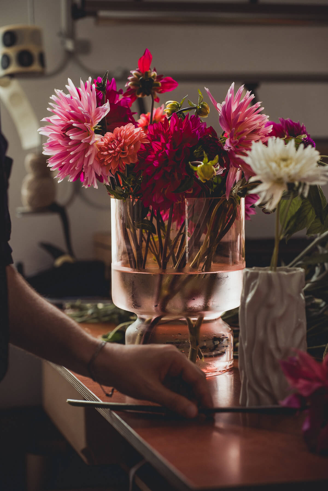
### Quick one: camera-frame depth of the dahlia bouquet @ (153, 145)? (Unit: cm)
About 115.1 cm

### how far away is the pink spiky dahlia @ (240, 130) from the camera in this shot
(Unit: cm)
About 115.1 cm

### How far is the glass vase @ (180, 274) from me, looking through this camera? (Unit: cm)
About 119.5 cm

